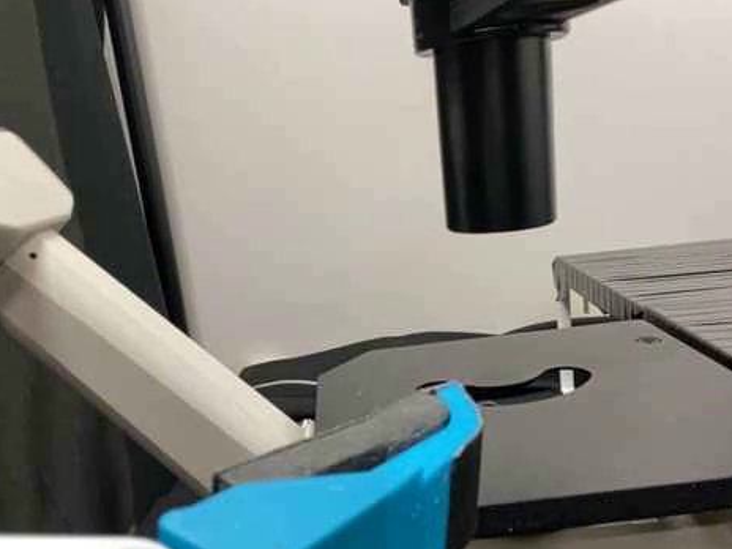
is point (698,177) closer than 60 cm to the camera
Nope
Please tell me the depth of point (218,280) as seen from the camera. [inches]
The camera sees point (218,280) at a depth of 45 in.
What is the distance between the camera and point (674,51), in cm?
The range from the camera to point (674,51) is 103 cm.
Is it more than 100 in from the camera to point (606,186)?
Nope
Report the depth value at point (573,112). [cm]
From where the picture was taken, point (573,112) is about 106 cm away.
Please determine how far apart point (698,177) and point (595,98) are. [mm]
A string stretched from point (698,177) to point (595,98) would measure 195 mm.
